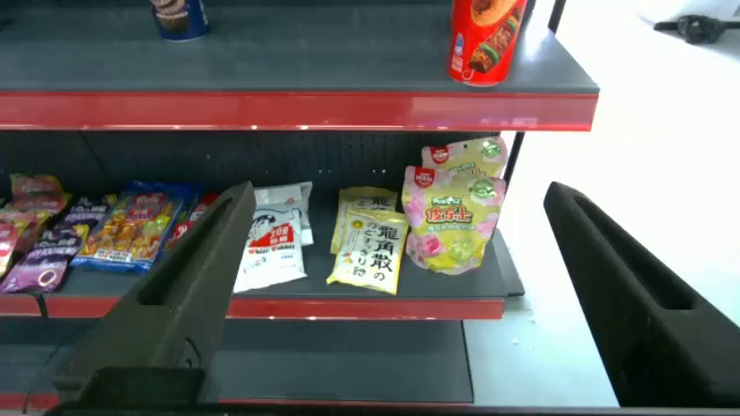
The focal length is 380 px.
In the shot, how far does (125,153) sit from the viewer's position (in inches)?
32.97

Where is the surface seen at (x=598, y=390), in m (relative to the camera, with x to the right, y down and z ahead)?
(0.644, 0.518, 1.095)

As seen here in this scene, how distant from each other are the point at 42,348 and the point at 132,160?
657 mm

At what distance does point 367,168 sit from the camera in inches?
33.96

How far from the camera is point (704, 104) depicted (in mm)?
2085

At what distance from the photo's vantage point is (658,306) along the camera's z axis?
0.260 feet

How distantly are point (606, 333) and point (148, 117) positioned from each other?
0.450 m

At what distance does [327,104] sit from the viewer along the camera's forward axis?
39.9cm

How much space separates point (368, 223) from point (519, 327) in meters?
0.734

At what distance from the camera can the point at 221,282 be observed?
0.323ft

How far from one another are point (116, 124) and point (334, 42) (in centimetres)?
27.5

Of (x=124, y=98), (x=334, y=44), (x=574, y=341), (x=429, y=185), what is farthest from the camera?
(x=574, y=341)

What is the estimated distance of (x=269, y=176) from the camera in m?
0.880

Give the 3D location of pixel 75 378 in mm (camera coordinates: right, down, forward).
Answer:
(-49, 28, 63)

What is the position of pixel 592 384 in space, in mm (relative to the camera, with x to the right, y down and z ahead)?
(635, 508, 1108)

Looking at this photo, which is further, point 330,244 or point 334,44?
point 330,244

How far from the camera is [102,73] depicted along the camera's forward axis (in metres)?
0.435

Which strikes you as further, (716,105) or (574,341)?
(716,105)

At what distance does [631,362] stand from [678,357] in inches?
0.61

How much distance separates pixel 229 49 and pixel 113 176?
0.591 metres

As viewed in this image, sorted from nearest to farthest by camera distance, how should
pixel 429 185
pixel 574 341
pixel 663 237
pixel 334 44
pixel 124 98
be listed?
pixel 124 98
pixel 334 44
pixel 429 185
pixel 574 341
pixel 663 237

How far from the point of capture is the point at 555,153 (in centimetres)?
183.4

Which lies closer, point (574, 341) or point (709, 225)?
point (574, 341)
